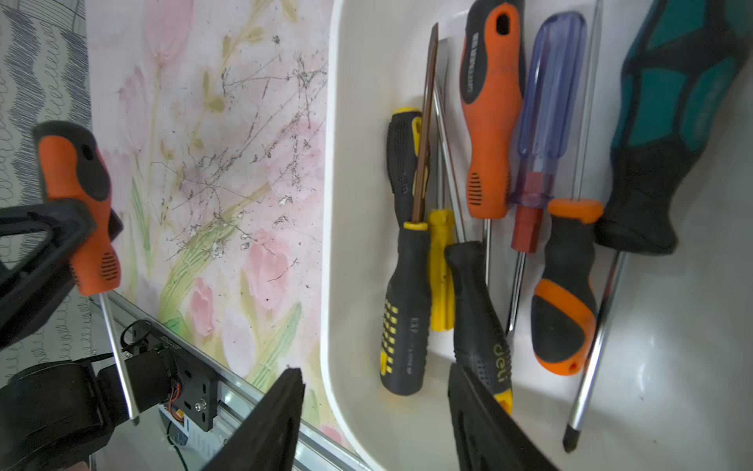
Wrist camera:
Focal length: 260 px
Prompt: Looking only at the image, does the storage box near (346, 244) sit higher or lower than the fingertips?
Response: higher

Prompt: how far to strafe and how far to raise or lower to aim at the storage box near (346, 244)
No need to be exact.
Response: left: 16 mm; up: 17 mm

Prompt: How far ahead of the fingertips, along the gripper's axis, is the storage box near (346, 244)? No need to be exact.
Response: 63 mm

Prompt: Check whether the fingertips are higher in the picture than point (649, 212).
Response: no

